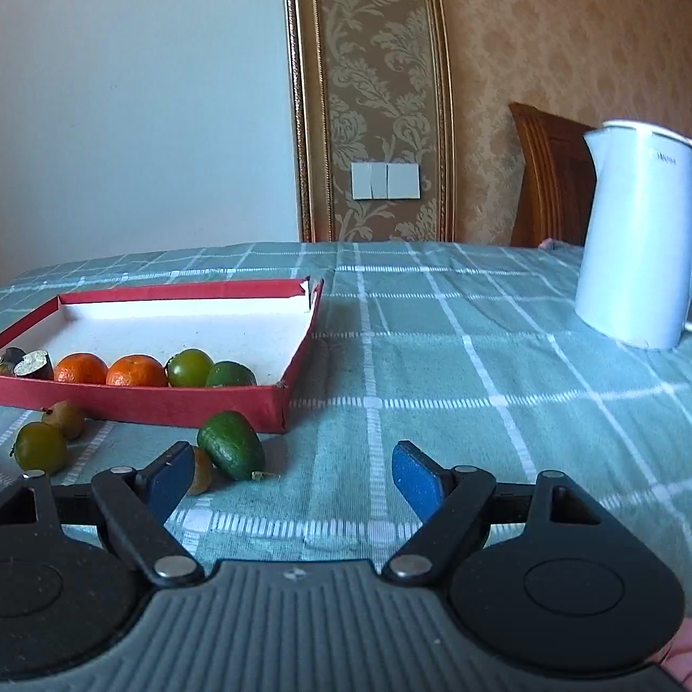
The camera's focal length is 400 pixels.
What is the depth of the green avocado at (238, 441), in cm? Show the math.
Real size ≈ 2.8 cm
Opposite edges: (213, 464), (253, 429)
Apparent size = √((253 − 213)² + (464 − 429)²) = 53 px
Distance from the camera = focal length × real size ÷ apparent size = 400 × 2.8 ÷ 53 = 21.1 cm
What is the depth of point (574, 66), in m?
0.82
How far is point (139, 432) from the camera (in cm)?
25.1
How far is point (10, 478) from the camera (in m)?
0.20
